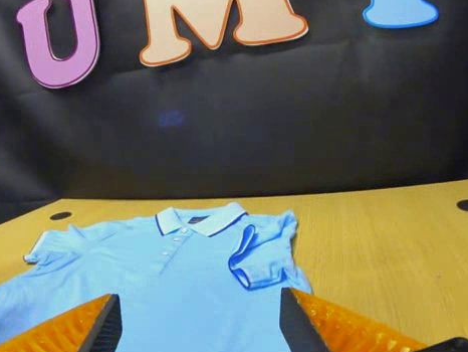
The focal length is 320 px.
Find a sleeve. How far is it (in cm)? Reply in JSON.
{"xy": [262, 267], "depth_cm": 35.1}
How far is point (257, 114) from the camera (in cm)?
62.5
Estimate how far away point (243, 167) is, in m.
0.67
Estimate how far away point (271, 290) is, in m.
0.32
